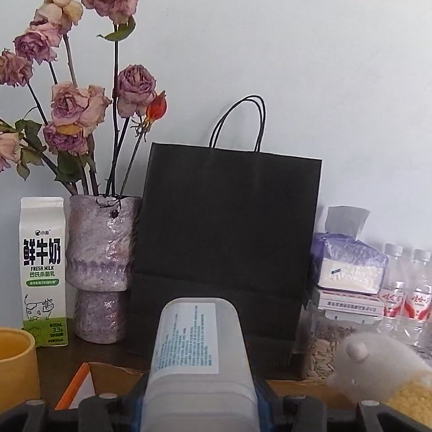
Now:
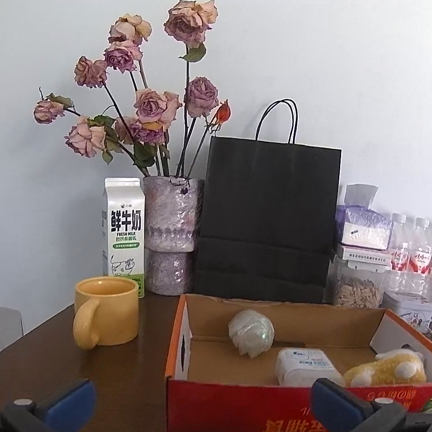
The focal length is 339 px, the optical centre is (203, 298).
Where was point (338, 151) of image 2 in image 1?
[317, 162]
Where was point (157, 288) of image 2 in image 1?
[84, 334]
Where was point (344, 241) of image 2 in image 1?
[322, 283]
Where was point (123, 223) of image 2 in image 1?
[38, 254]
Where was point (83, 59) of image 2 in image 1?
[4, 52]
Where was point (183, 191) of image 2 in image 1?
[113, 214]
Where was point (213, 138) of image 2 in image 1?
[153, 145]
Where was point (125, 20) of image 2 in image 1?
[51, 1]
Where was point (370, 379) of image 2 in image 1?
out of view
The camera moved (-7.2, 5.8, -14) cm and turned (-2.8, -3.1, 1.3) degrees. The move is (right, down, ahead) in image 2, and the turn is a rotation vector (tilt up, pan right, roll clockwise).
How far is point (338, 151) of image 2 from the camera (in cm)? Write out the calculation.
Same point in image 1: (317, 162)
Lens distortion: too large to triangulate
Depth ≈ 53.2 cm
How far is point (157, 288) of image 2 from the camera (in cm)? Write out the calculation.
Same point in image 1: (84, 334)
Lens distortion: too large to triangulate
Depth ≈ 69.4 cm
